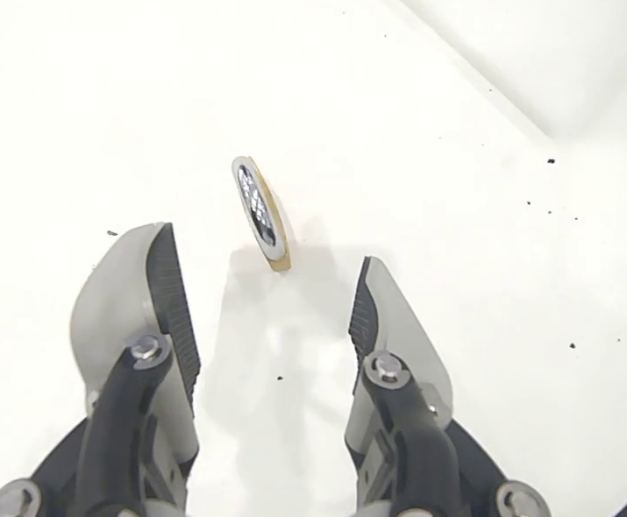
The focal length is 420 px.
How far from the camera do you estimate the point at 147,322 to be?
92mm

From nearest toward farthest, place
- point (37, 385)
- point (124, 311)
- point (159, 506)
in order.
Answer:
point (159, 506)
point (124, 311)
point (37, 385)

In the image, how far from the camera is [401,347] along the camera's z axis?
0.105 metres

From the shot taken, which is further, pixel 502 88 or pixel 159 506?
pixel 502 88

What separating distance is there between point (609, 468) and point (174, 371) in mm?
213

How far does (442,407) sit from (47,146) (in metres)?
0.194

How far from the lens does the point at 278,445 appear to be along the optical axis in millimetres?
187

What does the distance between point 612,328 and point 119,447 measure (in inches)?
8.30

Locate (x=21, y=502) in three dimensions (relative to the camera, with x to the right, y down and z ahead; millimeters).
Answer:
(-50, 42, 65)

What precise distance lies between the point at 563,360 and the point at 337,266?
0.362 feet

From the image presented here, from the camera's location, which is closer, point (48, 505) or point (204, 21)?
point (48, 505)

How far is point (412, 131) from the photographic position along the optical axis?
190 millimetres

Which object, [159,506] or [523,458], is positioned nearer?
[159,506]

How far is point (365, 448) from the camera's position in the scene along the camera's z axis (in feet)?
0.301

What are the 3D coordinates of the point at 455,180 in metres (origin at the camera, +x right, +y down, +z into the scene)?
(0.062, -0.034, 0.191)

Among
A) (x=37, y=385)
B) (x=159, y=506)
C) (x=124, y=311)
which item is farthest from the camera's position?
(x=37, y=385)

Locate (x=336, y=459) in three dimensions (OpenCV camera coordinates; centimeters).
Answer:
(1.0, 9.1, 18.8)

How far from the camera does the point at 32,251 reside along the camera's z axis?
7.12 inches

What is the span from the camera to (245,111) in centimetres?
18.6

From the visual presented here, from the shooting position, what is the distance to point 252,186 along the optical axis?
0.162 m

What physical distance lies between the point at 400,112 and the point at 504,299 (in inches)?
3.73

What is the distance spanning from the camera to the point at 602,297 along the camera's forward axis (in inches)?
7.67

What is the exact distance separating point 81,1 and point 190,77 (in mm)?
65
